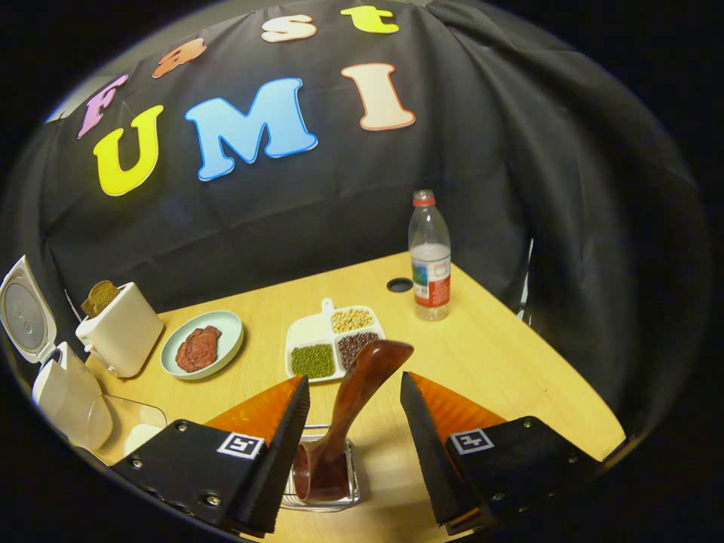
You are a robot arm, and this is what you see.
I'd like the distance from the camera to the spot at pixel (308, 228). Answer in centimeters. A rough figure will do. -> 67
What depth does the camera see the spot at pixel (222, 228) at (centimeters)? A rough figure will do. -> 61
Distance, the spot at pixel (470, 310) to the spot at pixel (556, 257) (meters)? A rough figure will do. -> 0.34
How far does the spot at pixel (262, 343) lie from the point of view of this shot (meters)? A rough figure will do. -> 0.40
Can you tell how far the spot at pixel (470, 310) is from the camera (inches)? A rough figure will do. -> 15
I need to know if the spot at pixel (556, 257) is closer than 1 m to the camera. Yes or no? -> Yes
